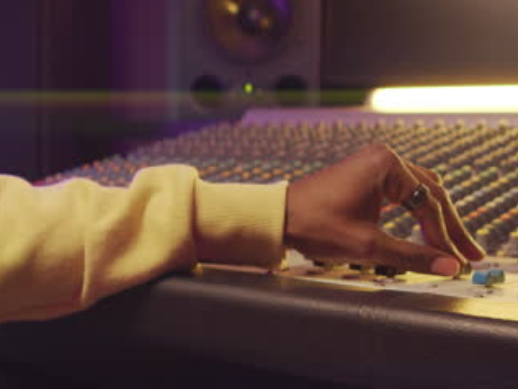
The speaker woofer cone at <249, 18> is at a depth of 2.34 meters.
